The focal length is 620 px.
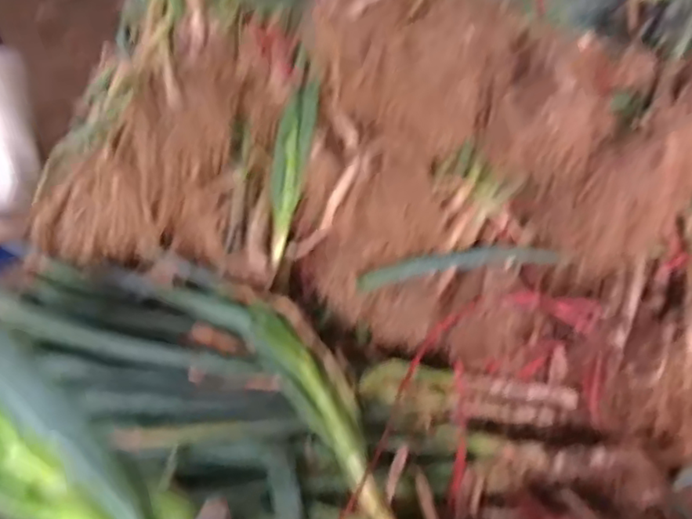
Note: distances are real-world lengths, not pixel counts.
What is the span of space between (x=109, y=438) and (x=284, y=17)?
768 millimetres

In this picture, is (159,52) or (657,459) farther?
(159,52)

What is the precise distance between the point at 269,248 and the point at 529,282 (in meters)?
0.428

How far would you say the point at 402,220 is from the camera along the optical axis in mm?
923

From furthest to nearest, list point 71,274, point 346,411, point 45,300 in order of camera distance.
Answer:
point 71,274, point 45,300, point 346,411

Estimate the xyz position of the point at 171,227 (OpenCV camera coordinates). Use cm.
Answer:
(-29.8, -5.4, 105.4)

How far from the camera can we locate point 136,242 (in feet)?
3.336

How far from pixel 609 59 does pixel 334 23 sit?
44.0cm

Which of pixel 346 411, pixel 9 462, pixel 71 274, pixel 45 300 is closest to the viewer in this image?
pixel 9 462

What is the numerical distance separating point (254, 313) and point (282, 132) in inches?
11.56

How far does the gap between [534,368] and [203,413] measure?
506 millimetres

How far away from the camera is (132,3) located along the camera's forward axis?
128.4cm

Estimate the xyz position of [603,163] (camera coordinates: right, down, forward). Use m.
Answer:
(0.377, -0.141, 0.931)

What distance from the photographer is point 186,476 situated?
0.692 metres

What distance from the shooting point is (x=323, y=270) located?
96.3 cm

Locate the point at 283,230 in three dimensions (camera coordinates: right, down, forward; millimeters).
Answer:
(-98, -46, 968)

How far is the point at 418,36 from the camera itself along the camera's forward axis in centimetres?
101.2

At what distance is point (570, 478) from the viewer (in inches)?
34.24

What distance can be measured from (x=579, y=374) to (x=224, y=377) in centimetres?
54.5

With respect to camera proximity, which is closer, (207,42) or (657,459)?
(657,459)

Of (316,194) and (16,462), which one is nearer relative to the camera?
(16,462)

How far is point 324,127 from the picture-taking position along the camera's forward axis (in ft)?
3.353

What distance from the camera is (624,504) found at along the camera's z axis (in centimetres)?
87.1
